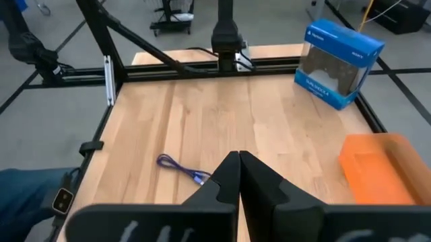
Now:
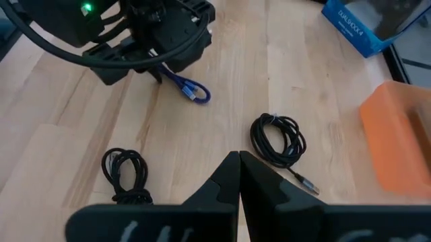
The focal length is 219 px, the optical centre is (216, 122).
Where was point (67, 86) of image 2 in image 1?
[119, 194]
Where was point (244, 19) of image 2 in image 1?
[233, 108]
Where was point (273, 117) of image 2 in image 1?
hidden
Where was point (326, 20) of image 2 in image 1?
[299, 87]
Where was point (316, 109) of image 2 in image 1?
[301, 168]
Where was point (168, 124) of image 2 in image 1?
hidden
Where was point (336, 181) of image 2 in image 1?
hidden
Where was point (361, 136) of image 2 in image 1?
[343, 183]
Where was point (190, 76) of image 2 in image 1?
[199, 165]
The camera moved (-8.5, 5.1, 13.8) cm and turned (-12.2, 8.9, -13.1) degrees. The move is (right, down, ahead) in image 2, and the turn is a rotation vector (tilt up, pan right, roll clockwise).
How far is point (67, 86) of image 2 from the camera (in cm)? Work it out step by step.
In image 1: (119, 194)
Lens distortion: small
Without the rotation = (119, 194) rotated by (12.2, -8.9, 13.1) degrees = (70, 121)
Parallax in y = 121 - 86 = 35 px
Pixels from centre = 121 - 122 = -1 px
Depth = (focal length * move down - pixels from centre * move ahead) / parallax = (219 * 5.1 - (-1) * 13.8) / 35 = (1116.9 - (-13.8)) / 35 = 1130.7 / 35 = 32.3 cm
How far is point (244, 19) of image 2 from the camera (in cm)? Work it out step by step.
In image 1: (233, 108)
Lens distortion: small
Without the rotation = (233, 108) rotated by (12.2, -8.9, 13.1) degrees = (207, 61)
Parallax in y = 61 - 19 = 42 px
Pixels from centre = 61 - 122 = -61 px
Depth = (focal length * move down - pixels from centre * move ahead) / parallax = (219 * 5.1 - (-61) * 13.8) / 42 = (1116.9 - (-841.8)) / 42 = 1958.7 / 42 = 46.6 cm
